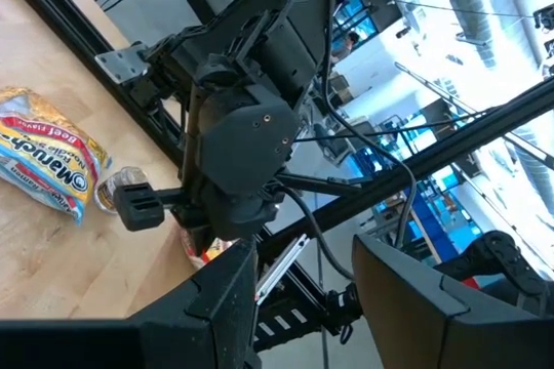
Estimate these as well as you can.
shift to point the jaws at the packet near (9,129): left 253 mm, up 2 mm
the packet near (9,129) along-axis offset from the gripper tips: 207 mm
